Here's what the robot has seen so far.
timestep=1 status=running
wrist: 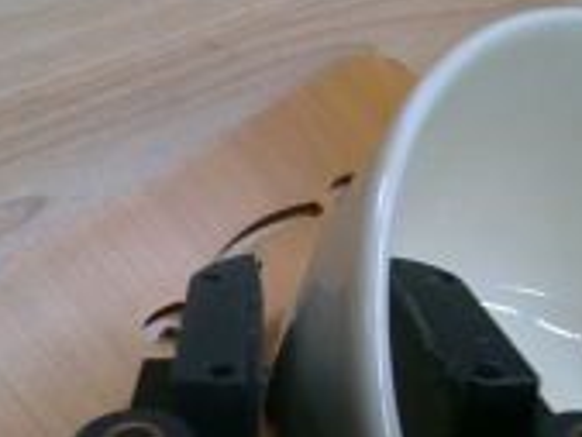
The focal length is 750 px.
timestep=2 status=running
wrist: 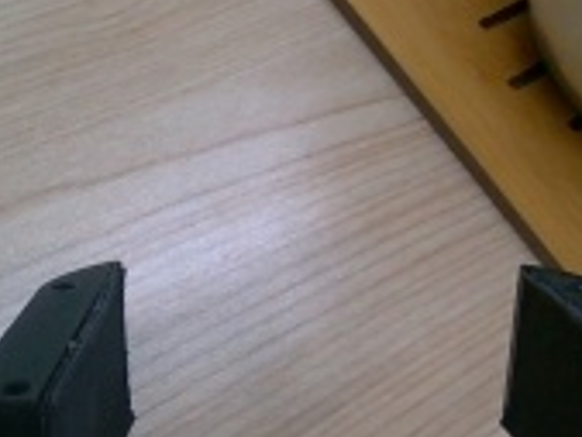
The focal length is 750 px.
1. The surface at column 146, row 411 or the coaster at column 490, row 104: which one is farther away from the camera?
the coaster at column 490, row 104
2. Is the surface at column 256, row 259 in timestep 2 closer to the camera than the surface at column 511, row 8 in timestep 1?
yes
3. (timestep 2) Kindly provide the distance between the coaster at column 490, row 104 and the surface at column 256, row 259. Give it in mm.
67 mm
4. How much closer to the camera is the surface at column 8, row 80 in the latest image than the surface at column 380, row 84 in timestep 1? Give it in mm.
58 mm
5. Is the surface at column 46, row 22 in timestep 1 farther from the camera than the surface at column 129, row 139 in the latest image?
yes
